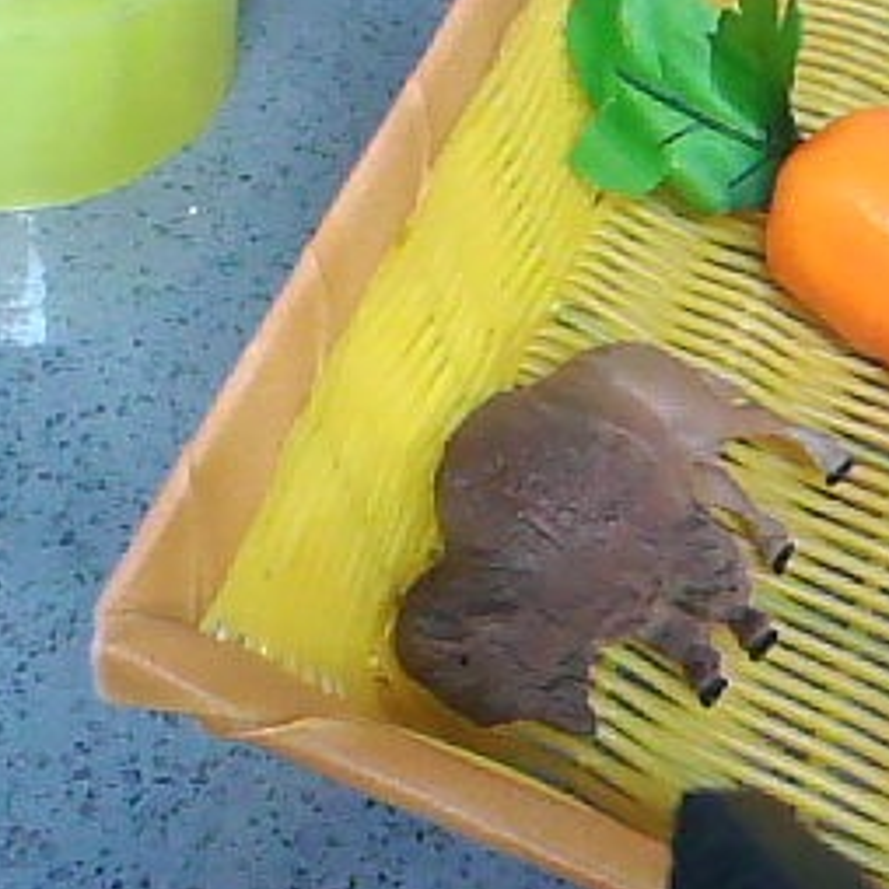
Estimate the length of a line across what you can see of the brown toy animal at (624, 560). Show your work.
Real size ≈ 5.9 cm
Edges: (439, 479), (775, 626)
Apparent size = √((775 − 439)² + (626 − 479)²) = 367 px
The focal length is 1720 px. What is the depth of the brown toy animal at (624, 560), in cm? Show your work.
Depth = focal length × real size ÷ apparent size = 1720 × 5.9 ÷ 367 = 27.7 cm
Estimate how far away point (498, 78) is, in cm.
30.2
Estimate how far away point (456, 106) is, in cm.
29.0
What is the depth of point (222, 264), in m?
0.366
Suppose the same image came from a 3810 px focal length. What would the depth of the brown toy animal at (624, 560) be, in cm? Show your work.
Depth = focal length × real size ÷ apparent size = 3810 × 5.9 ÷ 367 = 61.3 cm
